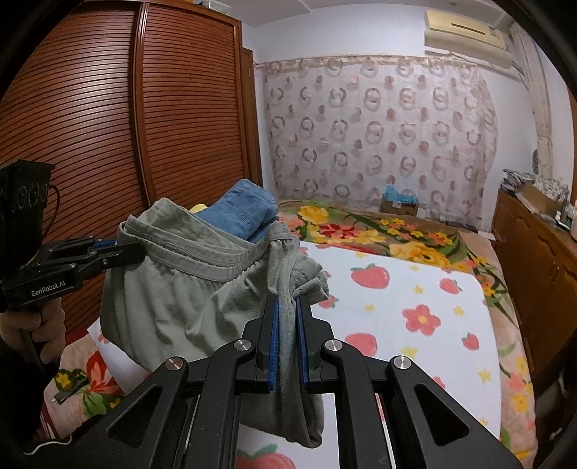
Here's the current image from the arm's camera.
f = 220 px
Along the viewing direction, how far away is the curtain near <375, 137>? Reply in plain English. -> The camera is 172.7 centimetres from the curtain near <375, 137>.
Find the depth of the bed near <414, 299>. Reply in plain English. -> Around 37.8 centimetres.
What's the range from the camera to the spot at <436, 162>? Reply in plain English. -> Approximately 155.6 centimetres.
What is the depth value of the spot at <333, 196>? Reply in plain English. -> 217.1 centimetres from the camera.
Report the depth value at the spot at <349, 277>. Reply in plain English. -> Estimated at 46.0 centimetres.
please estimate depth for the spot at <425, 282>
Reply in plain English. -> Around 41.5 centimetres.
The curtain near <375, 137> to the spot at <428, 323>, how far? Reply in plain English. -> I'd say 186.1 centimetres.
